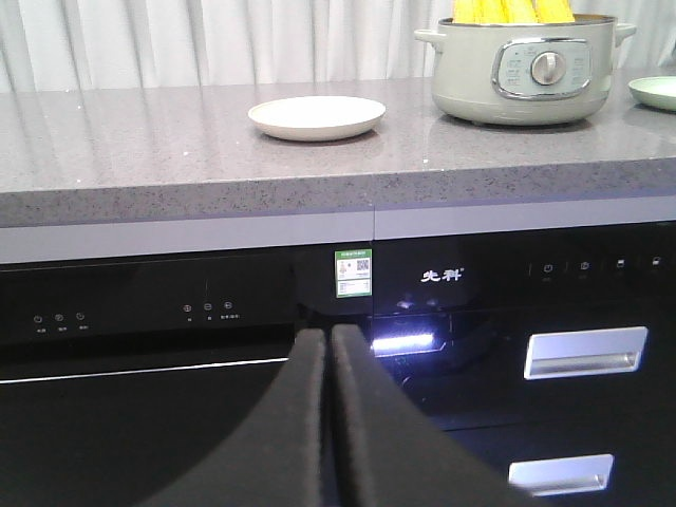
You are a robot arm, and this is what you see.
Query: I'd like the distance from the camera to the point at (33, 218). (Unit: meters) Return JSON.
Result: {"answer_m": 0.564}
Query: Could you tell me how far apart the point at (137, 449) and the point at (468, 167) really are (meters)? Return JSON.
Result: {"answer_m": 0.563}
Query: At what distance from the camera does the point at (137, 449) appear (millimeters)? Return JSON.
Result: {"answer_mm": 706}
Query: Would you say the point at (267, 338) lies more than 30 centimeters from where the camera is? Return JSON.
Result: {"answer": true}
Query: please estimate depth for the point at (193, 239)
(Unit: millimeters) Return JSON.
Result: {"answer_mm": 594}
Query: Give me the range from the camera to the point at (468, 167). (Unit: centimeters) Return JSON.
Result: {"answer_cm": 58.2}
